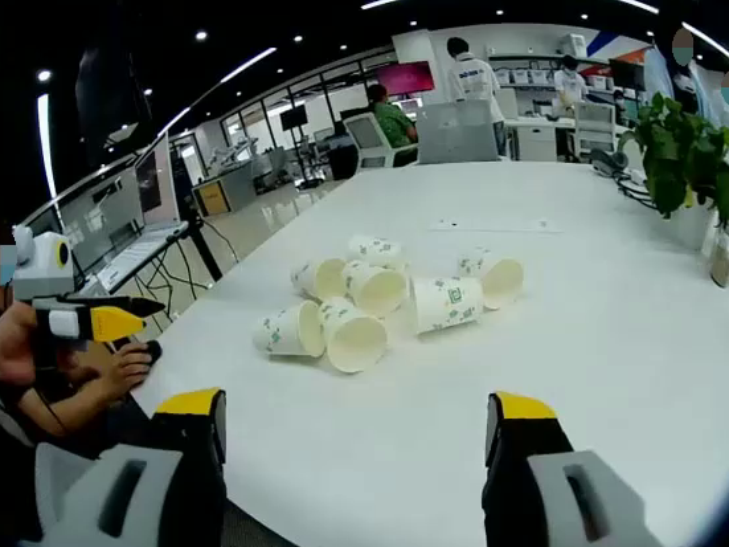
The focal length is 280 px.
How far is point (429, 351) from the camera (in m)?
0.312
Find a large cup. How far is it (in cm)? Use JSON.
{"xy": [502, 277], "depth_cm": 32.4}
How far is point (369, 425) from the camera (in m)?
0.246
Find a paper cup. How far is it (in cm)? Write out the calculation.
Location: (355, 337)
Edges: (325, 339), (384, 327)
Apparent span = √((384 − 325)² + (339 − 327)²) = 60 px
Actual span ≈ 6.8 cm
Distance from the camera = focal length × actual span ÷ apparent span = 280 × 6.8 ÷ 60 = 31.7 cm
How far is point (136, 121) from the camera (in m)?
3.505
